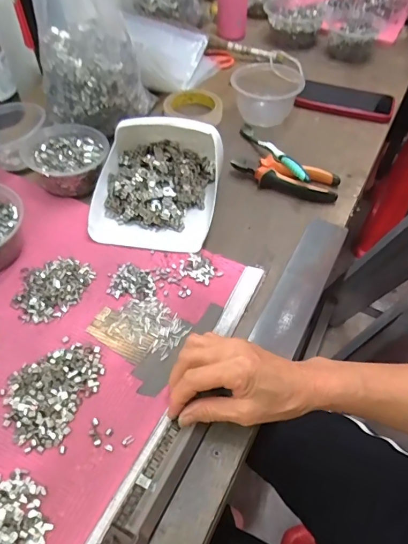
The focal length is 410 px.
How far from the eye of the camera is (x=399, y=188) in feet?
4.129

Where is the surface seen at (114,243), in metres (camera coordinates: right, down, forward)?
(-0.109, -0.035, 0.501)

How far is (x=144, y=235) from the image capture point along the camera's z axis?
51.1 centimetres

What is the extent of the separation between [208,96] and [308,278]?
0.399 m

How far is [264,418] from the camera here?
34.3 cm

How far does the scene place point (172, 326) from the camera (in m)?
0.431

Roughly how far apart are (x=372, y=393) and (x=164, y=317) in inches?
8.42

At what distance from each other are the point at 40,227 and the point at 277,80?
1.697 ft

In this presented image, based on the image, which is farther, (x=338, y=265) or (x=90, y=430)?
(x=338, y=265)

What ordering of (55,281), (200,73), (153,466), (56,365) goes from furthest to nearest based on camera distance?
(200,73)
(55,281)
(56,365)
(153,466)

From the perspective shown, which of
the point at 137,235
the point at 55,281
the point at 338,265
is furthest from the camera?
the point at 338,265

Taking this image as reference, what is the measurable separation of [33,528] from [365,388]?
0.292 metres

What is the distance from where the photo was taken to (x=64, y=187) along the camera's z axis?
21.16 inches

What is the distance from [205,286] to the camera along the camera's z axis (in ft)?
1.521

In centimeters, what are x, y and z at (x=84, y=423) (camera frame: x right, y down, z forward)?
(-10.8, 13.6, 36.8)

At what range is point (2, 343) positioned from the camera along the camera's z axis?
418mm

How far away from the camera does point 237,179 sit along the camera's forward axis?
601mm

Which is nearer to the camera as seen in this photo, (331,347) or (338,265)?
(331,347)

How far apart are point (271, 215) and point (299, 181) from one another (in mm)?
59

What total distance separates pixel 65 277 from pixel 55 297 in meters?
0.026

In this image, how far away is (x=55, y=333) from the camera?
16.80 inches

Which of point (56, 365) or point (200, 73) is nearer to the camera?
point (56, 365)

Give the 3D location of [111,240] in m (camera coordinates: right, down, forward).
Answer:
(-0.114, -0.038, 0.501)
